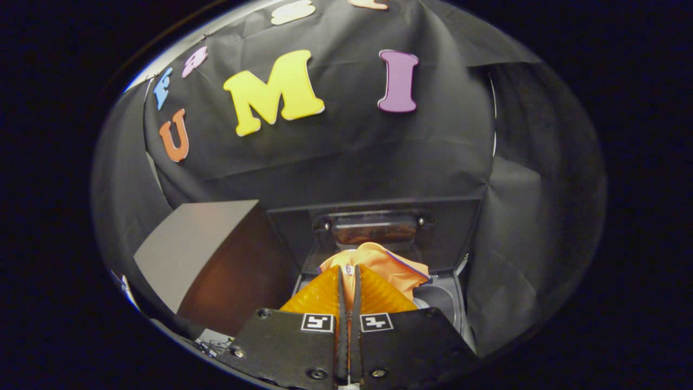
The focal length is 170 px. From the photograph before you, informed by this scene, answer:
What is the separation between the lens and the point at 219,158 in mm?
589

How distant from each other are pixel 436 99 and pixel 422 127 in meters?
0.127

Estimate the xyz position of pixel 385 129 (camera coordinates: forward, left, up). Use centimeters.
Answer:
(51.1, -10.9, 25.1)

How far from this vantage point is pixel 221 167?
61.4 cm

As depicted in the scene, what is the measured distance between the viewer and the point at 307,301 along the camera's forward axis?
0.085 m

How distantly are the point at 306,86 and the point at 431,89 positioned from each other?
0.401 m

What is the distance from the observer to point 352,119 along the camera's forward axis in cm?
50.1

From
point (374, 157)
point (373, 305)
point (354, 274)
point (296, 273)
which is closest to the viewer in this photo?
point (373, 305)

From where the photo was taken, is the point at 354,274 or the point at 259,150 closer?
the point at 354,274

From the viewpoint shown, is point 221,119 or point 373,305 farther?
point 221,119

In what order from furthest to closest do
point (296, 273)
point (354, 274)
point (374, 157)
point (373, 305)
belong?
point (374, 157)
point (296, 273)
point (354, 274)
point (373, 305)

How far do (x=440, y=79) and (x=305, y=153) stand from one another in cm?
55.6

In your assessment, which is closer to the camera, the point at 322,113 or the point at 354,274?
the point at 354,274

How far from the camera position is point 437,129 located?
1.572ft

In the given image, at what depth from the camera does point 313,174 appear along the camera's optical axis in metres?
0.618

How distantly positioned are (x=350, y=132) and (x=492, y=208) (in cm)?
57.3

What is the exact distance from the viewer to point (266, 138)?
1.797 feet

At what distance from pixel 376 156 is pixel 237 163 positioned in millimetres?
565

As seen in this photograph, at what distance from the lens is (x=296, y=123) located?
1.693 ft

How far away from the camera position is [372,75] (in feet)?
1.316

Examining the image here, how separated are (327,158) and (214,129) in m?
0.533

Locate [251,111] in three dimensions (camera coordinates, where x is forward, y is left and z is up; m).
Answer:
(0.478, 0.362, 0.357)

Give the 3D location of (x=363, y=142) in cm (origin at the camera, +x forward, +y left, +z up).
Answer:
(54.4, -3.7, 20.8)
